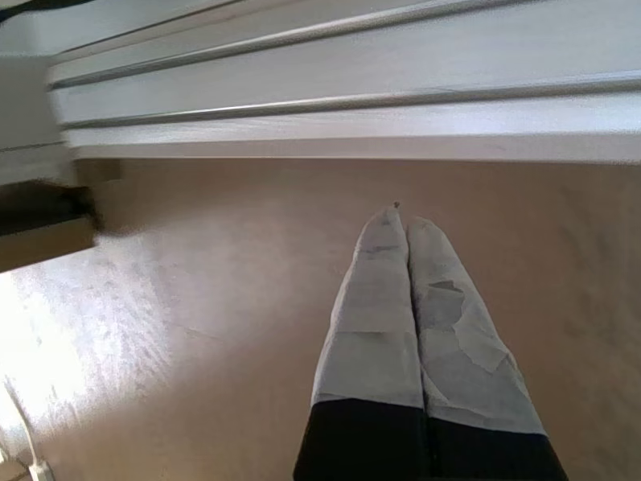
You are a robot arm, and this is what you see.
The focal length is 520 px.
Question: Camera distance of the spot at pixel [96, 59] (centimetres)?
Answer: about 51.2 cm

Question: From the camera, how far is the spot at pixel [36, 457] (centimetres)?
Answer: about 138.9 cm

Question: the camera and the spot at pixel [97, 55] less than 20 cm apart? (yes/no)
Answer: no

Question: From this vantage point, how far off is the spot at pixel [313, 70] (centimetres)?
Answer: about 33.9 cm

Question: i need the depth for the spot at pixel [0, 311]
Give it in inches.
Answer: about 46.7 in

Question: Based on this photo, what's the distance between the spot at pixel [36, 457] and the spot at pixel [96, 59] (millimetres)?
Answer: about 1267 mm

